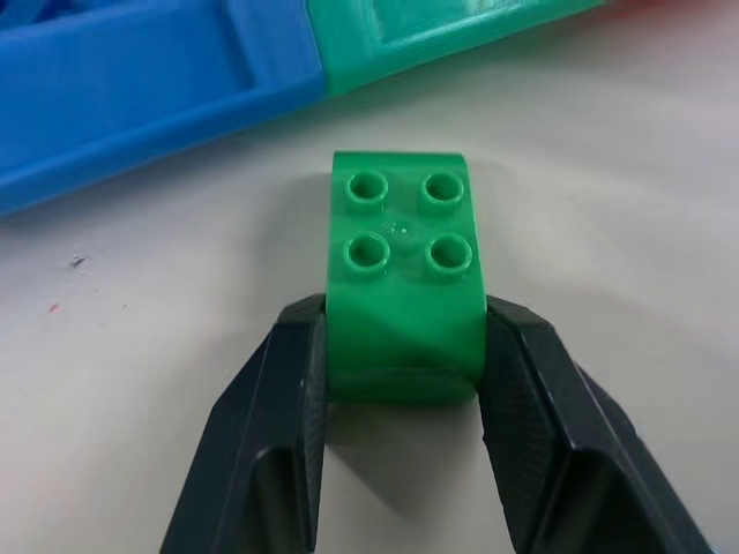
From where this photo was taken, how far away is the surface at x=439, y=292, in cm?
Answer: ~8.8 centimetres
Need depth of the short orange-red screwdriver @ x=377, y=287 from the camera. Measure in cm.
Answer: This photo doesn't show any short orange-red screwdriver.
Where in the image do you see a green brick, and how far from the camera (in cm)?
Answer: x=405, y=271, 9.0 centimetres
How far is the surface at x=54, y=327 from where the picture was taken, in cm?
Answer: ~11.5 centimetres
